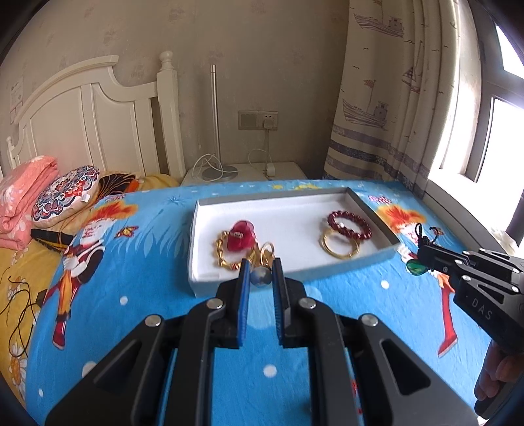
Query: What is the true 3D distance from the white headboard at (101, 132) to the shallow white tray at (291, 219)? No need to be exact.
Result: About 0.97 meters
Query: What does the red ornament at (241, 238) measure across? No need to be exact.
Result: About 0.04 meters
Query: How far does the camera sit from the shallow white tray at (291, 219)? No need to be exact.
Result: About 0.33 meters
